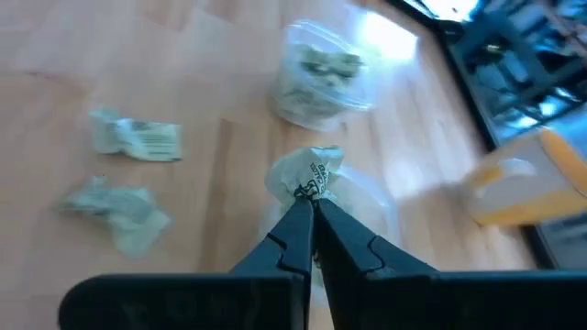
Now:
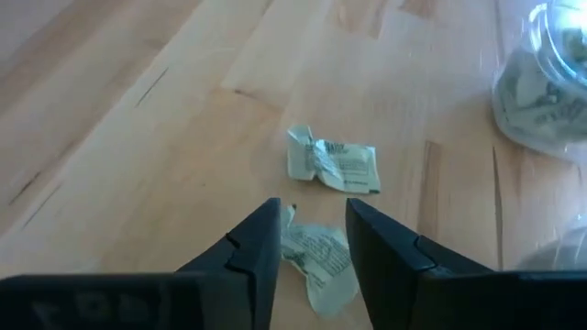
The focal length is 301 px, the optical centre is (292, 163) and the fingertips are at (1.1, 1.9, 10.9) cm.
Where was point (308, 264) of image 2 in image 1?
[115, 217]
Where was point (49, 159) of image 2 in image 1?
out of view
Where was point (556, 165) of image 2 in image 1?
[310, 134]
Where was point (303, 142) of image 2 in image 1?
[105, 121]
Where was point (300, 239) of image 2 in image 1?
[105, 199]
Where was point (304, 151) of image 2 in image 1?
[106, 129]
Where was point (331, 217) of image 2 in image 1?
[138, 180]
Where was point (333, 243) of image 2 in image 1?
[137, 199]
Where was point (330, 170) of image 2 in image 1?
[134, 143]
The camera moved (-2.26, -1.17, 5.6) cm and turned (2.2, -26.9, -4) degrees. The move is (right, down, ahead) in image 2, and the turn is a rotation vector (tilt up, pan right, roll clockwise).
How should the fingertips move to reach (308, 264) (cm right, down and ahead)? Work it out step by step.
Same point in image 1: (115, 217)
Lens distortion: small
Corrected for the turn = (115, 217) rotated by (-2.2, 26.9, 4) degrees = (270, 215)
Shift in y = 215 - 264 = -49 px
Pixels from centre = 215 - 163 = 52 px
Depth = (focal length * move down - pixels from centre * move ahead) / shift = (301 * (-1.17) - 52 * 5.6) / (-49) = (-352.17 - 291.2) / (-49) = -643.37 / (-49) = 13.1 cm
Right of the camera = (x - centre x) * depth / focal length = (308 - 292) * 13.1 / 301 = 0.7 cm
Down from the camera = (y - centre y) * depth / focal length = (264 - 163) * 13.1 / 301 = 4.4 cm
Offset = (right, down, depth) - fingertips = (0.7, 4.4, 13.1) - (1.1, 1.9, 10.9) = (-0.4, 2.5, 2.2) cm
Between the fingers? no
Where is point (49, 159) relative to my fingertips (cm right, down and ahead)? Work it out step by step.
Same point in image 1: out of view, so can't triangulate
Depth by eye ~ 14.7 cm
Right of the camera ~ -12.1 cm
Down from the camera ~ -0.2 cm
Offset = (right, down, depth) - fingertips = (-12.1, -0.2, 14.7) - (1.1, 1.9, 10.9) = (-13.2, -2.1, 3.8) cm
Between the fingers? no
